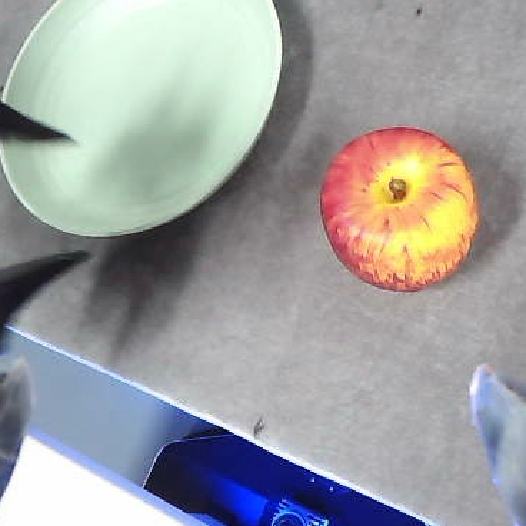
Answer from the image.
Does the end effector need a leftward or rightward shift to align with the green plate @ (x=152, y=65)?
Left.
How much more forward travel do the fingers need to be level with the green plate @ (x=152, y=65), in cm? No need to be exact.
Approx. 34 centimeters.
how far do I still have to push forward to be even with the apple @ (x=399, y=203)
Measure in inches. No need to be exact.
Approx. 6 inches.
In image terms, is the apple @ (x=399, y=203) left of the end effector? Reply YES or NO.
NO.
